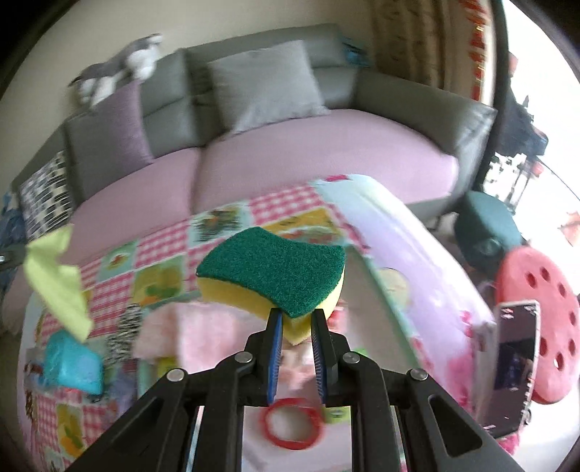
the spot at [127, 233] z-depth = 43.1 cm.
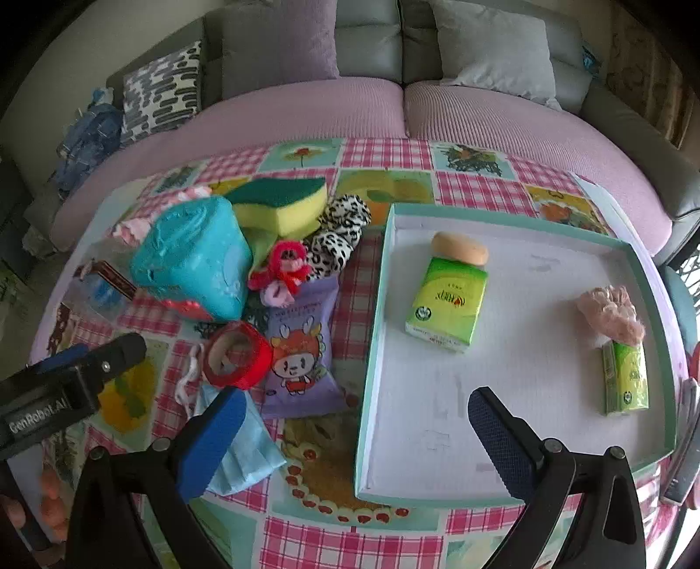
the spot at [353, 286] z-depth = 22.1 cm.
